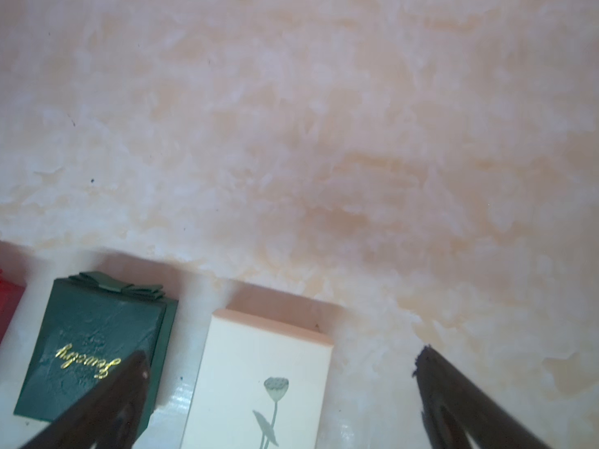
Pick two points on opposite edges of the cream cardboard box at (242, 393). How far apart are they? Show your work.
Real size ~ 8.3 cm
Edge pixels: (196, 382), (320, 412)
Apparent size = sqrt((320 - 196)**2 + (412 - 382)**2) = 128 px
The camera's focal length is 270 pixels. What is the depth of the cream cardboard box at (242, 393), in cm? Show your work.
Distance from the camera = focal length * real size / apparent size = 270 * 8.3 / 128 = 17.5 cm
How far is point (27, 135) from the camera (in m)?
0.253
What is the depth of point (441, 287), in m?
0.230
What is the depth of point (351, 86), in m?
0.262
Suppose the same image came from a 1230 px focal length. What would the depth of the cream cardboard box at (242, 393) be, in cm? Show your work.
Distance from the camera = focal length * real size / apparent size = 1230 * 8.3 / 128 = 79.8 cm
